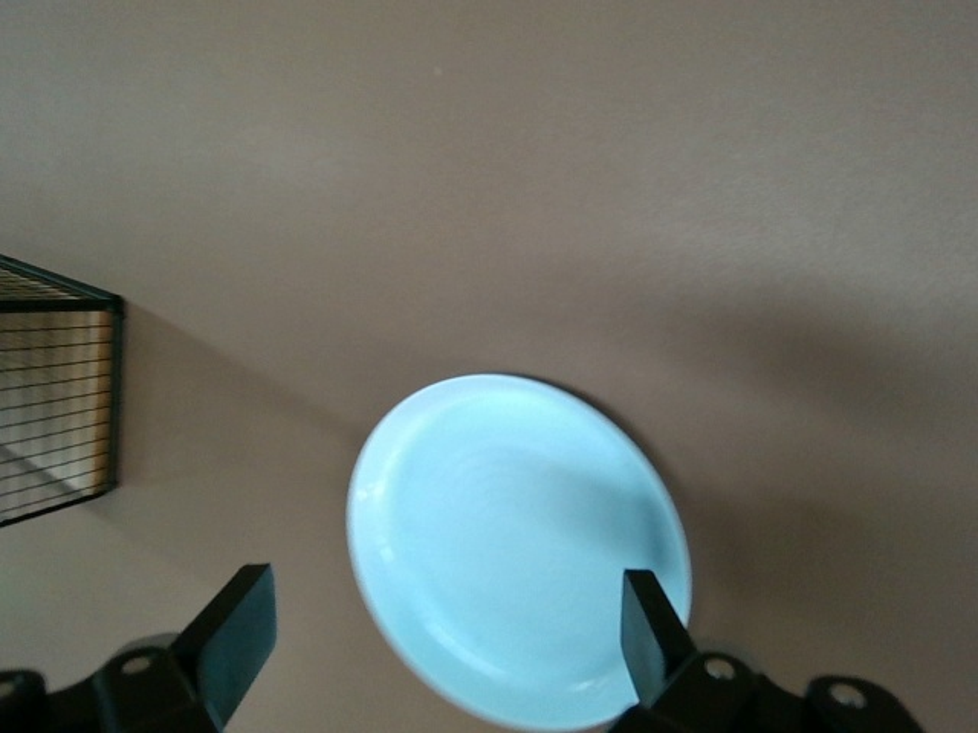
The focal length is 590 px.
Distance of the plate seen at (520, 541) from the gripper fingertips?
roughly 14.7cm

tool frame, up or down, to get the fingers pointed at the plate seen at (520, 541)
down

